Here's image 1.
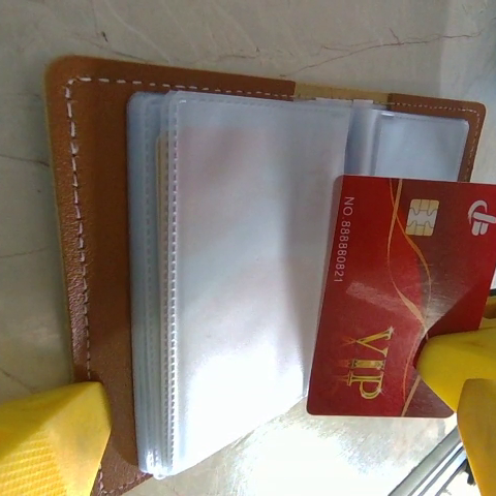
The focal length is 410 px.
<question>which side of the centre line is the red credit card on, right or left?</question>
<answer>Right.</answer>
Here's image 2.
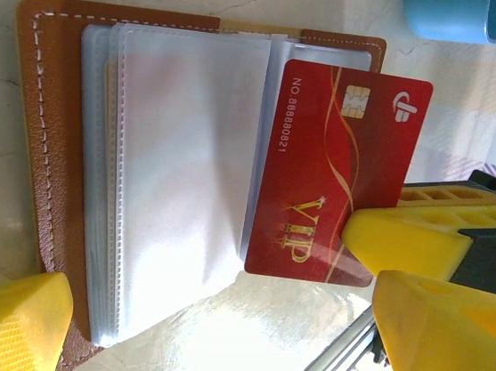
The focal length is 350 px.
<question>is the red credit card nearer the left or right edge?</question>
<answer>Right.</answer>
